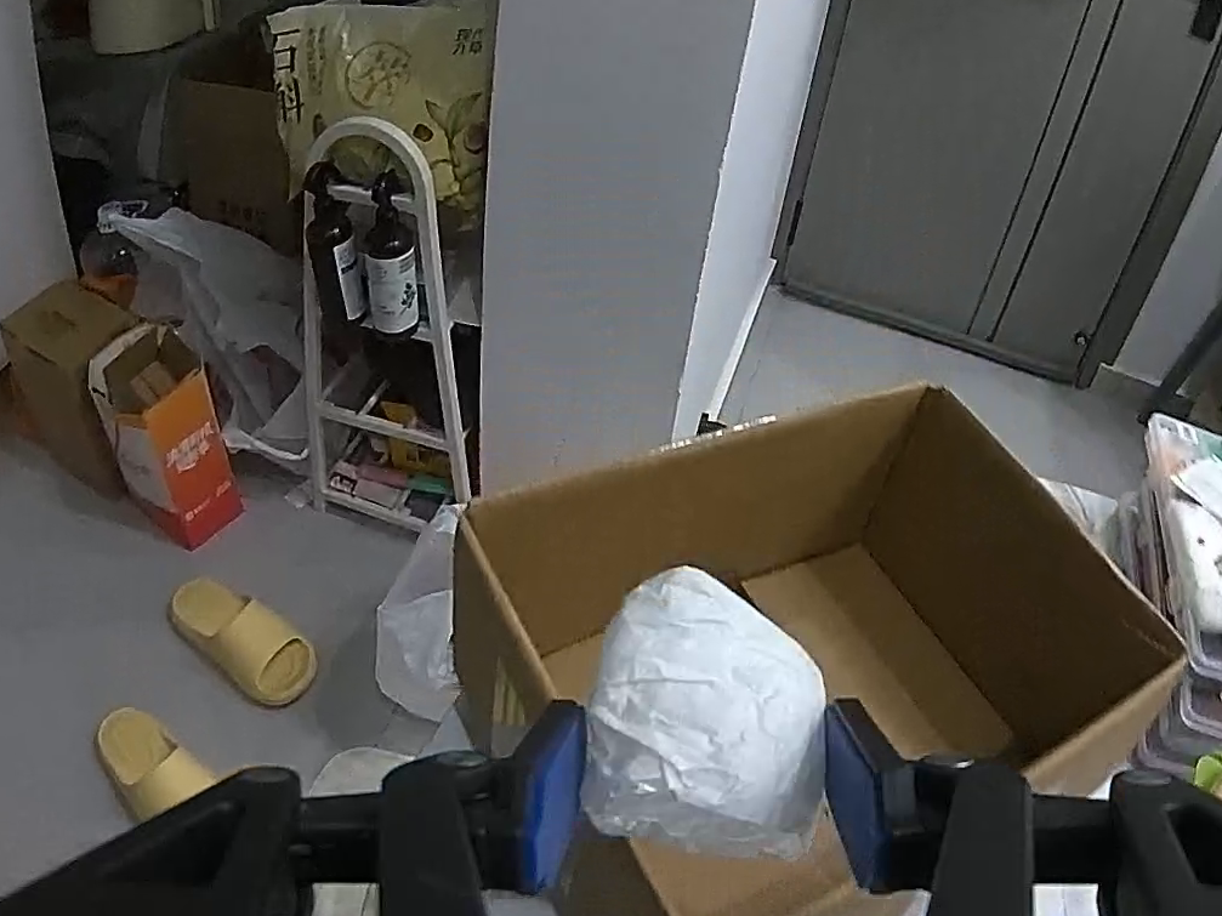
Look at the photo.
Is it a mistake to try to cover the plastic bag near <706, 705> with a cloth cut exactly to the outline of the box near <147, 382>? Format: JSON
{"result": "no"}
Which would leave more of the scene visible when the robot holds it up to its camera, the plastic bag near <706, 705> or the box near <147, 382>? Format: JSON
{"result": "the plastic bag"}
